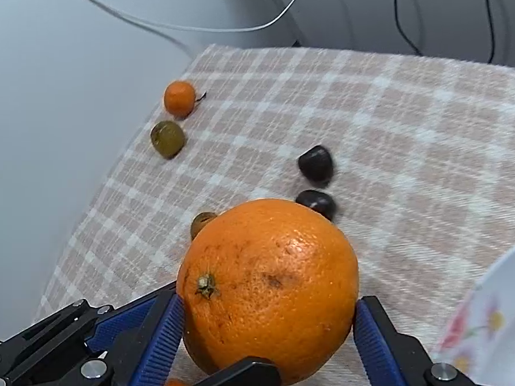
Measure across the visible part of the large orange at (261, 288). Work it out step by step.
Real size ≈ 6.4 cm
Opposite edges: (178, 276), (355, 303)
Apparent size = sqrt((355 - 178)^2 + (303 - 276)^2) = 179 px
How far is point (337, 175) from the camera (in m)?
0.233
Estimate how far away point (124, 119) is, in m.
0.388
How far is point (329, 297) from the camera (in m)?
0.107
